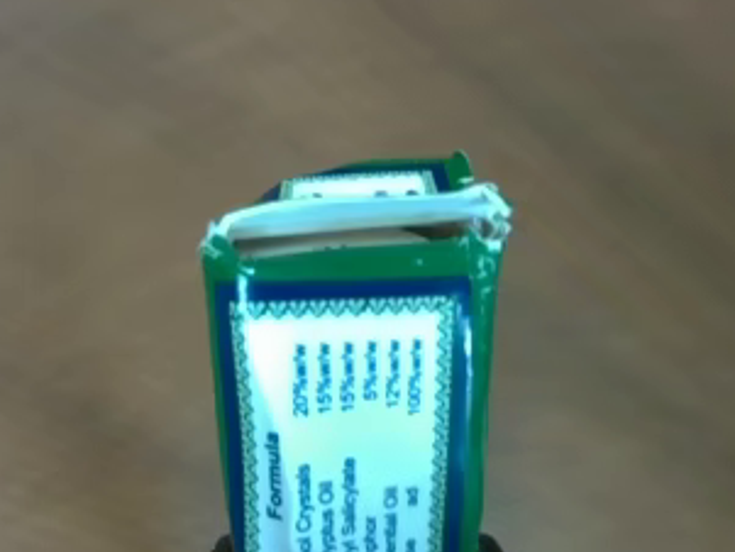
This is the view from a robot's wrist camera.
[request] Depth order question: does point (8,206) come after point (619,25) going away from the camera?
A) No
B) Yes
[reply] A) No
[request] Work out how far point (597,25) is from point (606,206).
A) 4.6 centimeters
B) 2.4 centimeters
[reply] A) 4.6 centimeters
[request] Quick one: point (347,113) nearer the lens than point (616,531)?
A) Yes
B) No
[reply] A) Yes
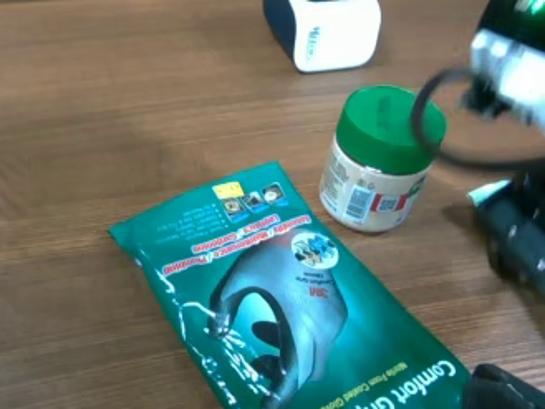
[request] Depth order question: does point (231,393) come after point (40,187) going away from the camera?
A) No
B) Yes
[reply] A) No
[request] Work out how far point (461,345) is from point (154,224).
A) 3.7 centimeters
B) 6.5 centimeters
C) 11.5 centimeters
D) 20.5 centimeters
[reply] D) 20.5 centimeters
